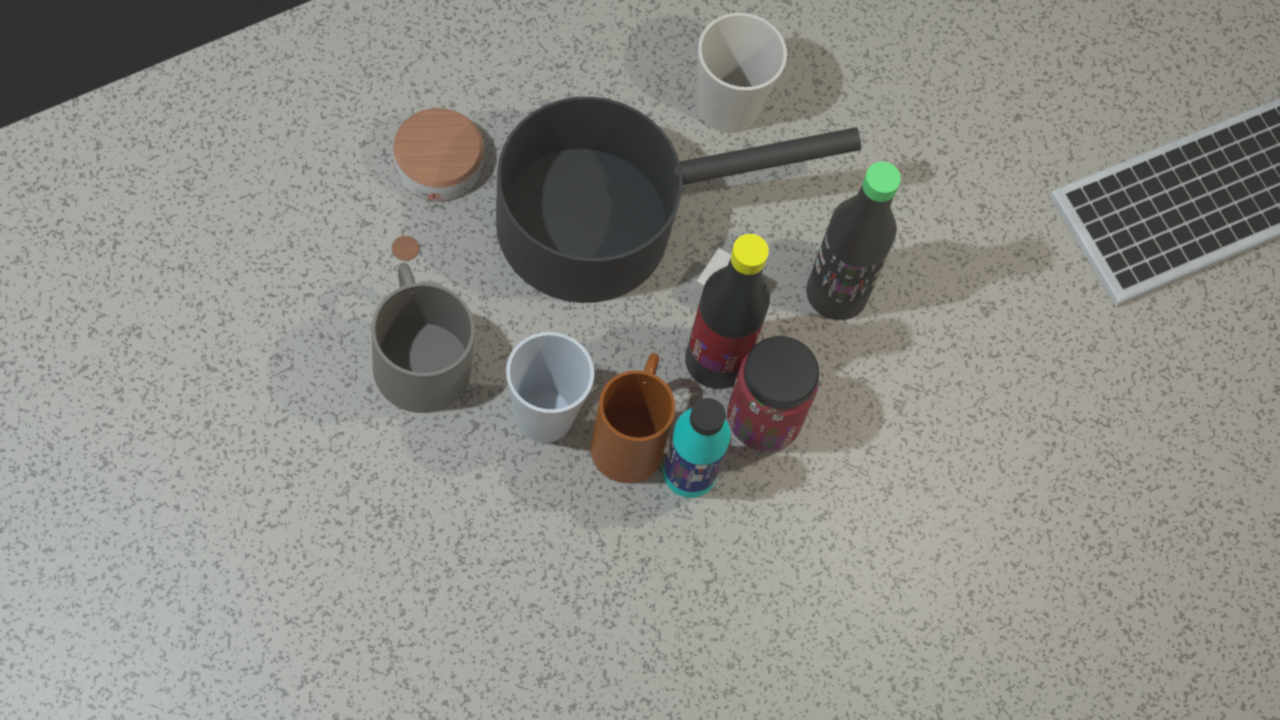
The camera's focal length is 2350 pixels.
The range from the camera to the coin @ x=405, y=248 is 2.2m.
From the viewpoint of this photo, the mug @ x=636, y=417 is 2.1m away.
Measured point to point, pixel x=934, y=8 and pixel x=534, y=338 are 0.6m apart.
